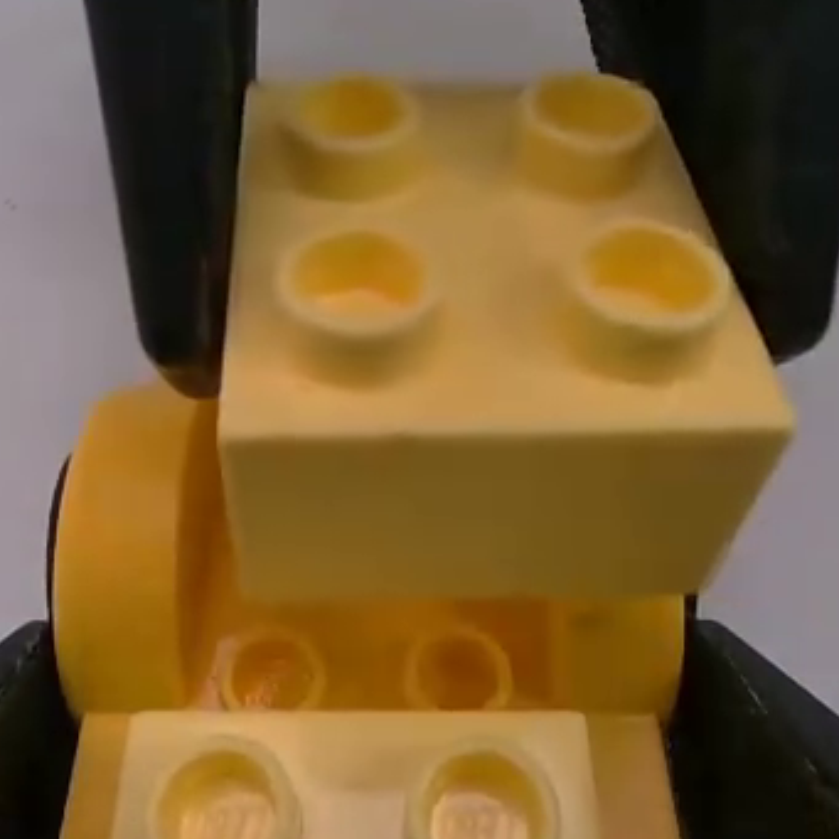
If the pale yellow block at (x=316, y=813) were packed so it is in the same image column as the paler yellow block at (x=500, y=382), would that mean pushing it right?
Yes.
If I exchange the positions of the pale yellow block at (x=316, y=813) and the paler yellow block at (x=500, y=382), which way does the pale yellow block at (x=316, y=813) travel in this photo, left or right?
Right.
